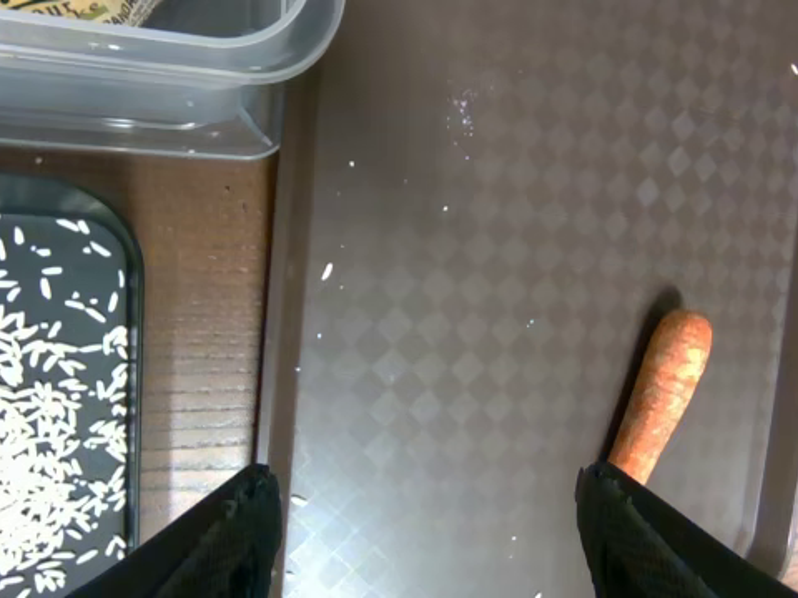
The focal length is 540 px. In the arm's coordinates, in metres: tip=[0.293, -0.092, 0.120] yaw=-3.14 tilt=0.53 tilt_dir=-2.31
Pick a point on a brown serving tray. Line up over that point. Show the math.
Brown serving tray: pixel (562, 160)
Where the gripper would land: (302, 361)
Gap right in the picture ≈ 0.116 m
Gap up in the picture ≈ 0.087 m
Picture right, in the arm's axes = (cos(yaw), sin(yaw)) = (cos(-3.14), sin(-3.14)) = (-1.000, -0.002)
Picture up, in the arm's axes = (-sin(yaw), cos(yaw)) = (0.002, -1.000)
Move = gap right × picture right + gap up × picture up = 0.116 × (-1.000, -0.002) + 0.087 × (0.002, -1.000) = (-0.116, -0.087) m
Goal = tip + move = (0.293, -0.092) + (-0.116, -0.087) = (0.177, -0.179) m
Distance to move = √((-0.116)² + (-0.087)²) = 0.145 m
Already lined up (within 0.02 m)? 0.145 ≥ 0.02, so no
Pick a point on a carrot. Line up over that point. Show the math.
Carrot: pixel (680, 341)
Where the gripper would land: (302, 361)
Gap right in the picture ≈ 0.170 m
Gap up in the picture ≈ 0.005 m
Picture right, in the arm's axes = (cos(yaw), sin(yaw)) = (cos(-3.14), sin(-3.14)) = (-1.000, -0.002)
Picture up, in the arm's axes = (-sin(yaw), cos(yaw)) = (0.002, -1.000)
Move = gap right × picture right + gap up × picture up = 0.170 × (-1.000, -0.002) + 0.005 × (0.002, -1.000) = (-0.170, -0.005) m
Goal = tip + move = (0.293, -0.092) + (-0.170, -0.005) = (0.123, -0.097) m
Distance to move = √((-0.170)² + (-0.005)²) = 0.170 m
Already lined up (within 0.02 m)? 0.170 ≥ 0.02, so no
